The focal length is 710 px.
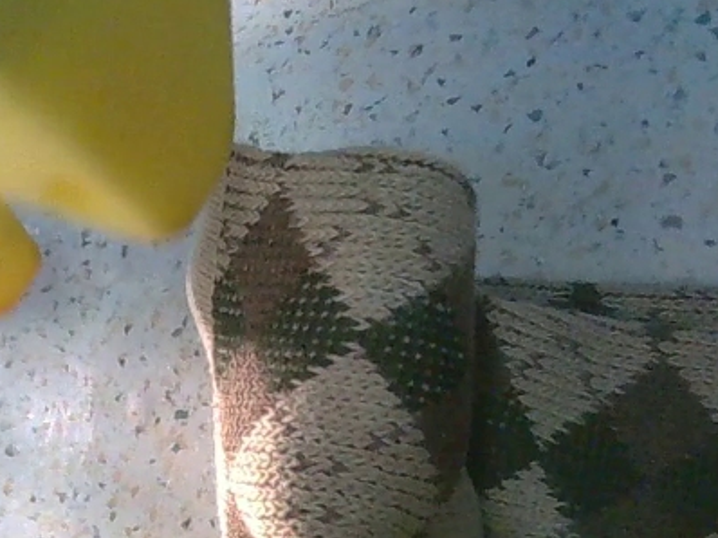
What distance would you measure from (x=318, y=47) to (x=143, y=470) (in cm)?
10.8

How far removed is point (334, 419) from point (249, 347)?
0.62 inches

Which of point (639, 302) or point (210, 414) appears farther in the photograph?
point (210, 414)

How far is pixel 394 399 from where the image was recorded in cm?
8.2

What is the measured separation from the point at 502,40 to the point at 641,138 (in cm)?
3.9

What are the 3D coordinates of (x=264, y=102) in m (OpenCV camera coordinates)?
(-0.024, -0.041, 0.179)

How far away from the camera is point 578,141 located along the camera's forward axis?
13.2 centimetres

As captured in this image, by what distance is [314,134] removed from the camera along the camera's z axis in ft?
0.544

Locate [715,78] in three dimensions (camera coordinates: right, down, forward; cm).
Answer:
(6.1, -3.2, 12.5)

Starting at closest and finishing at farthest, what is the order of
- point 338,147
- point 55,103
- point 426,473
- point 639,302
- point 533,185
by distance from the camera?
1. point 55,103
2. point 426,473
3. point 639,302
4. point 533,185
5. point 338,147

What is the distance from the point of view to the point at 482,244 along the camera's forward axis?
13.3cm

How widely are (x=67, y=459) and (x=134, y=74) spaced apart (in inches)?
5.29

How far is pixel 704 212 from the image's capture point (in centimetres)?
11.6

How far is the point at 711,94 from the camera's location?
0.123 m

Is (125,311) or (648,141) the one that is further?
(125,311)

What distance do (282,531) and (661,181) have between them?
0.086 metres

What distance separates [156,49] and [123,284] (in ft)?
0.432

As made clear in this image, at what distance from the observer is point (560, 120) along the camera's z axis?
13.6cm

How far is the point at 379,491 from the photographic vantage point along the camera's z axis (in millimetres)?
80

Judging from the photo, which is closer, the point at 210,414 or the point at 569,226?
the point at 569,226

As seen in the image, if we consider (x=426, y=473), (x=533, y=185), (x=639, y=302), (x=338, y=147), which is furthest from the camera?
(x=338, y=147)

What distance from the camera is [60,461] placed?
163 mm

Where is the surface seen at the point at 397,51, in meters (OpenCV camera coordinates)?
(0.009, -0.049, 0.164)
